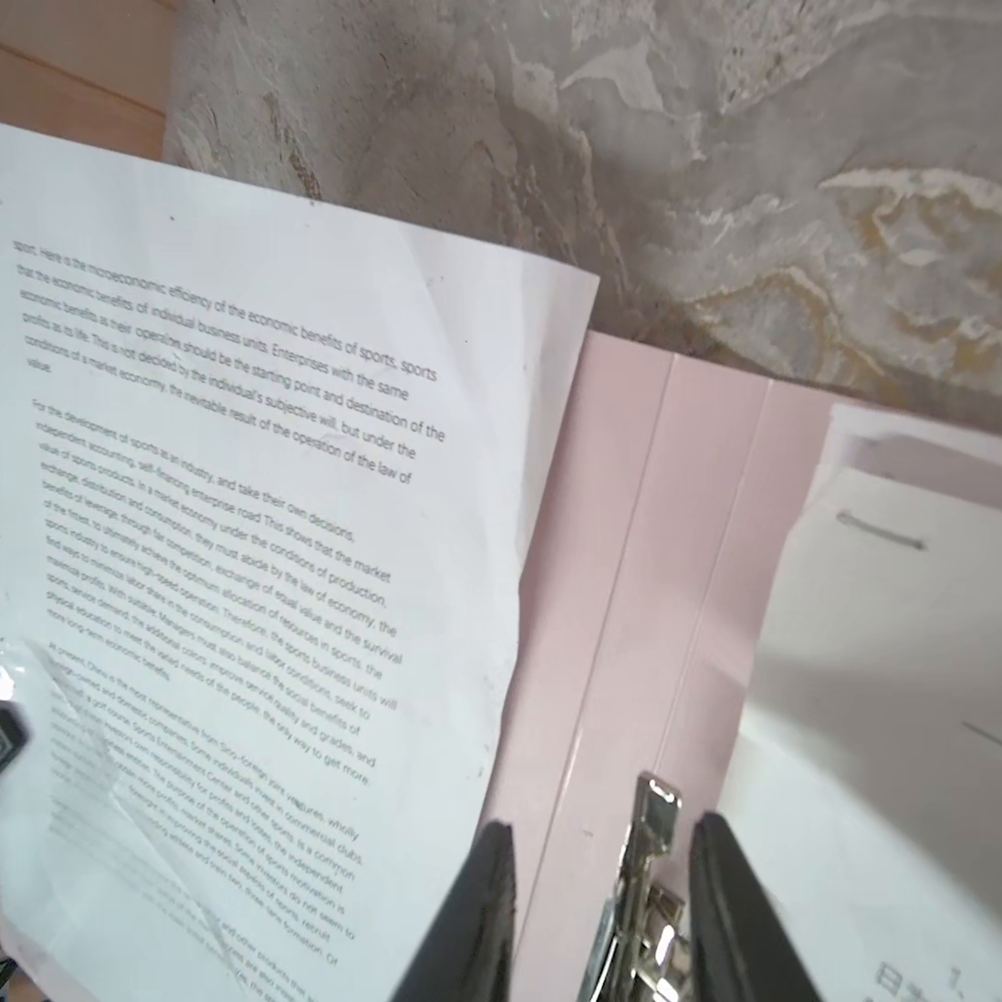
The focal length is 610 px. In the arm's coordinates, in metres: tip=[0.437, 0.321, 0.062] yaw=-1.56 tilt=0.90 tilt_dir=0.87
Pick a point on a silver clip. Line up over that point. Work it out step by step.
Silver clip: at (640, 881)
Where the gripper would land: (712, 785)
Gap right in the picture ≈ -0.018 m
Gap up in the picture ≈ -0.023 m
Picture right, in the arm's axes = (cos(yaw), sin(yaw)) = (cos(-1.56), sin(-1.56)) = (0.011, -1.000)
Picture up, in the arm's axes = (-sin(yaw), cos(yaw)) = (1.000, 0.011)
Move = gap right × picture right + gap up × picture up = -0.018 × (0.011, -1.000) + (-0.023) × (1.000, 0.011) = (-0.023, 0.018) m
Goal = tip + move = (0.437, 0.321) + (-0.023, 0.018) = (0.414, 0.339) m
Distance to move = √((-0.023)² + 0.018²) = 0.029 m
Lined up to begin with (within 0.02 m)? 0.029 ≥ 0.02, so no
